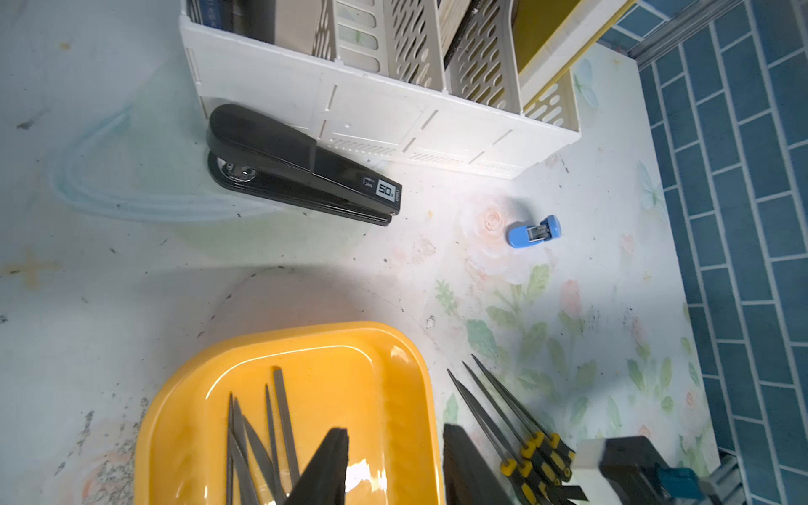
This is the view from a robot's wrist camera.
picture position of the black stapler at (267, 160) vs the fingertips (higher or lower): Higher
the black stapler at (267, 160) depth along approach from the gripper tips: 135 mm
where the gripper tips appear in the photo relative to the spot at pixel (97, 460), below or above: Above
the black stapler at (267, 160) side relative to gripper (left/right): Left
